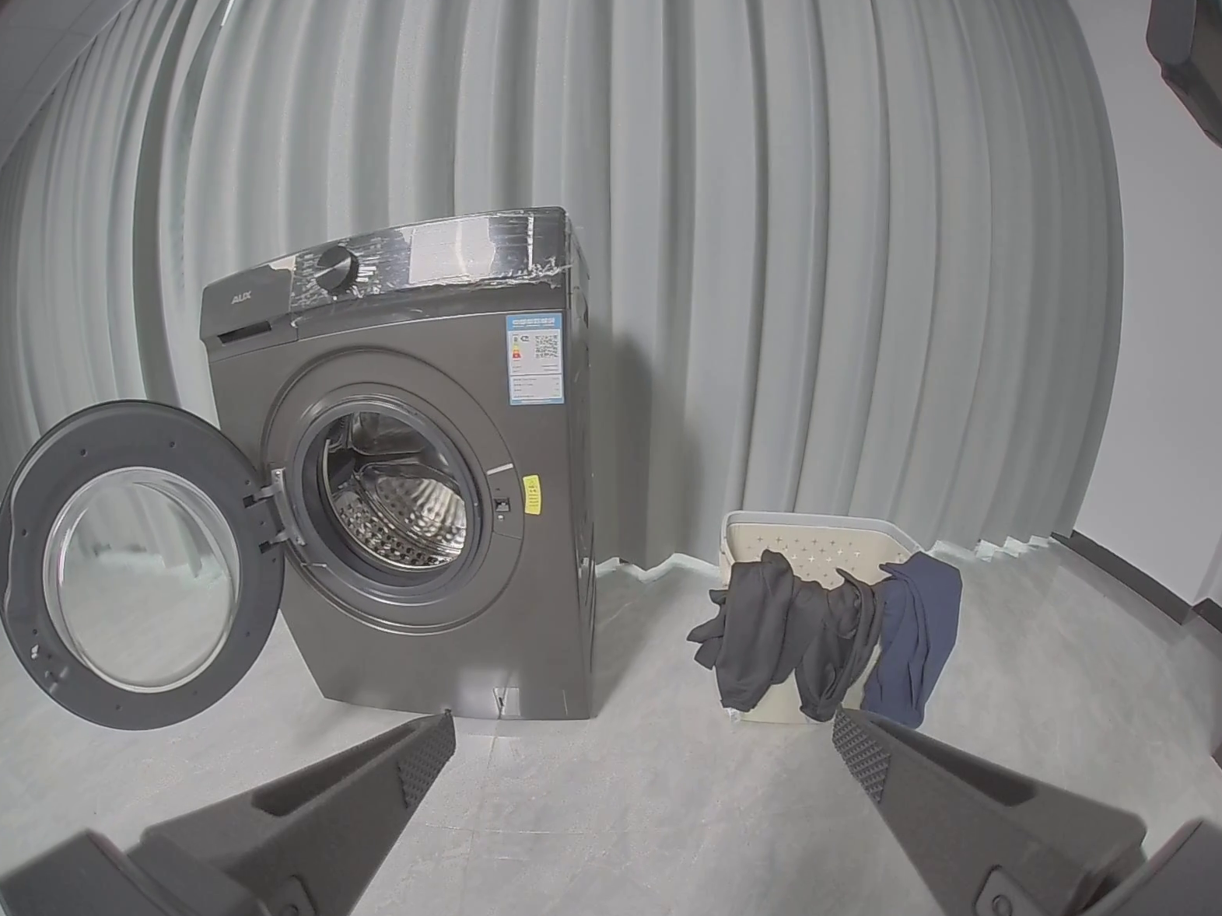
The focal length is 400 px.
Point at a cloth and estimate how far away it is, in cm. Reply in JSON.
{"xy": [919, 592], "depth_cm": 53.7}
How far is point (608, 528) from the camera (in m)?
1.223
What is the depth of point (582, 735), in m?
0.712
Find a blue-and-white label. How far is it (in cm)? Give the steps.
Pixel: (535, 335)
Endpoints: (533, 314), (536, 404)
Size in the image = √((536 - 533)² + (404 - 314)²) = 90 px
True size ≈ 11.0 cm
Distance from the camera = focal length · true size / size in the image = 400 · 11.0 / 90 = 48.9 cm
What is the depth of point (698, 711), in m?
0.767
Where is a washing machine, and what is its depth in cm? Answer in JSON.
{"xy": [390, 484], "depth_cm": 83.9}
